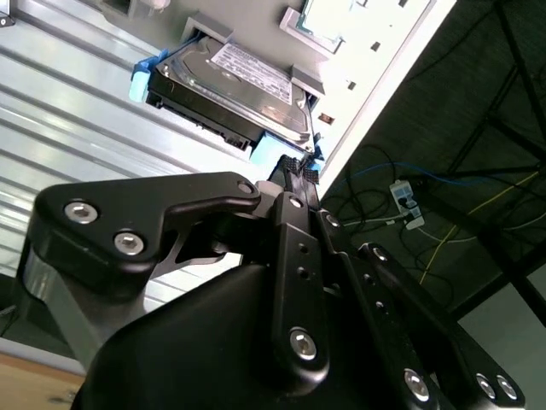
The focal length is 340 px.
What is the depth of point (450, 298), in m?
1.58
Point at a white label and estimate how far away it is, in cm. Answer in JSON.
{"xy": [248, 72], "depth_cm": 24.0}
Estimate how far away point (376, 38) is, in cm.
29.9
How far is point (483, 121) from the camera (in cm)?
112.0
